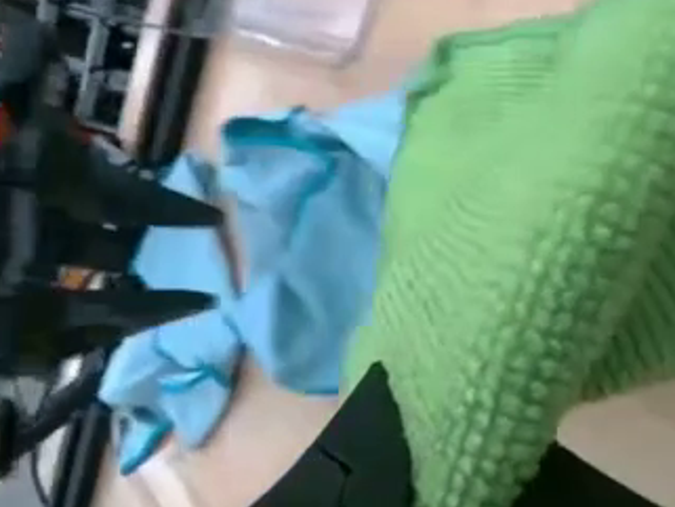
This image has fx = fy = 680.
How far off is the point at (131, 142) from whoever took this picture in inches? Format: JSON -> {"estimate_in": 27.6}
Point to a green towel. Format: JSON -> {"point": [455, 457]}
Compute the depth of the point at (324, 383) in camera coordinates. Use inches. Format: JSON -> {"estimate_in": 15.3}
